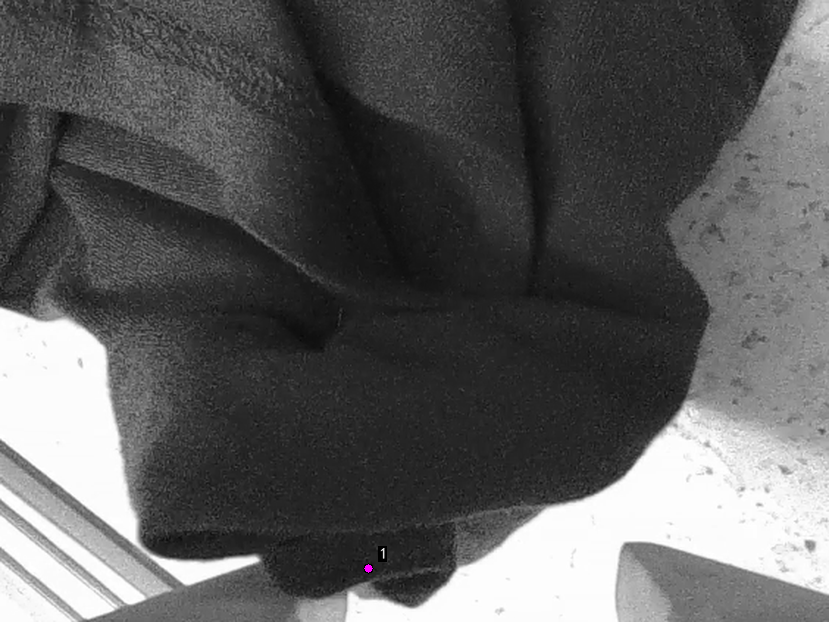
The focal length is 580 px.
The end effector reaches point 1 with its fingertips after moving 1.4cm to the left, 1.8cm up and 1.6cm back.
